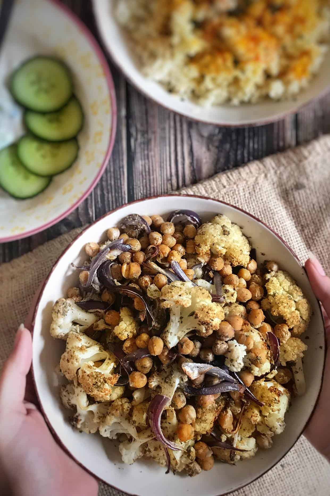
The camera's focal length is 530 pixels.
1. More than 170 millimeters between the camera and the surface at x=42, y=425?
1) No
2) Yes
2
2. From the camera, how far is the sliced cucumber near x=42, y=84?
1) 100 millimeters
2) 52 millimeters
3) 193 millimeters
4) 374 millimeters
4
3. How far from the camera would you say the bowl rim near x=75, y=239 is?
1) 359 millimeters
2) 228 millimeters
1
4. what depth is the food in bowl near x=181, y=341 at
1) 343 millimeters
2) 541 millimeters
1
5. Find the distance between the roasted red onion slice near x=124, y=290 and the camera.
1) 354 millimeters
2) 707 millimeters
1
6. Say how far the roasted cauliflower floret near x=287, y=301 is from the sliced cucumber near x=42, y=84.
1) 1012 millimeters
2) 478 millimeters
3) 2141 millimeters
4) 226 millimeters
4
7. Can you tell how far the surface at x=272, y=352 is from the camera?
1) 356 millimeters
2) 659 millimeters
1
